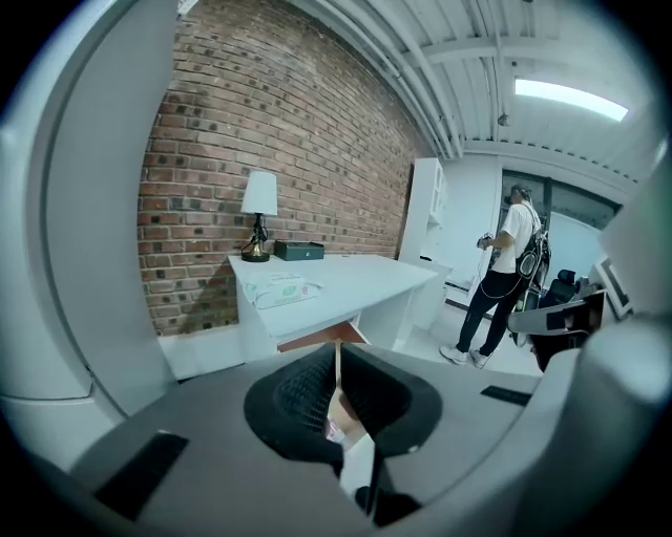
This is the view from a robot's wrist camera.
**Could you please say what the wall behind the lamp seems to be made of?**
It seems to be made of brick.

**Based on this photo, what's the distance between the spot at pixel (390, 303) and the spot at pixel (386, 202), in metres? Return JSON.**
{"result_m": 1.11}

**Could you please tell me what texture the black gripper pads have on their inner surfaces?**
A bumpy, ridged texture

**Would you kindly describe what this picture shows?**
A fisheye view from a gripper shows a white desk with a lamp, a dark box and a soft packet on it, with a person standing in the room beyond.

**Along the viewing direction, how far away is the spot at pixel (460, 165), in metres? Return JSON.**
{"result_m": 2.40}

